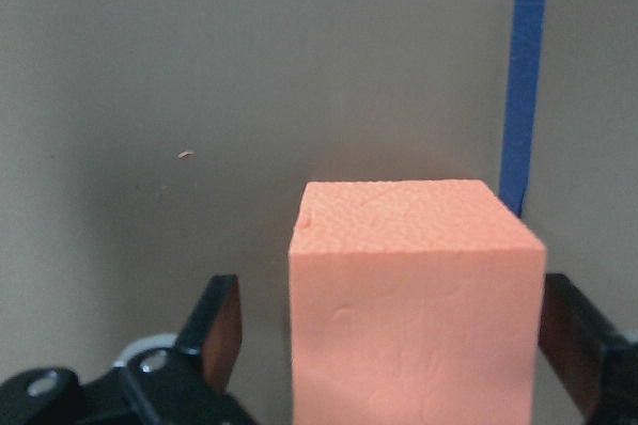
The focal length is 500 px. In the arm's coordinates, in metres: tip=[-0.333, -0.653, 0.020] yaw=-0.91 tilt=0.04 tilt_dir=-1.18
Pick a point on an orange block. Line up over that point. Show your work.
Orange block: at (417, 276)
Where the gripper would land: (386, 288)
Offset right in the picture ≈ 0.004 m
Offset up in the picture ≈ 0.023 m
Picture right, in the arm's axes = (cos(yaw), sin(yaw)) = (cos(-0.91), sin(-0.91)) = (0.614, -0.790)
Picture up, in the arm's axes = (-sin(yaw), cos(yaw)) = (0.790, 0.614)
Move = offset right * picture right + offset up * picture up = 0.004 * (0.614, -0.790) + 0.023 * (0.790, 0.614) = (0.021, 0.011) m
New position = tip + move = (-0.333, -0.653) + (0.021, 0.011) = (-0.312, -0.642) m
Length of the move = sqrt(0.021^2 + 0.011^2) = 0.024 m
Lined up to begin with (within 0.02 m)? 0.024 >= 0.02, so no
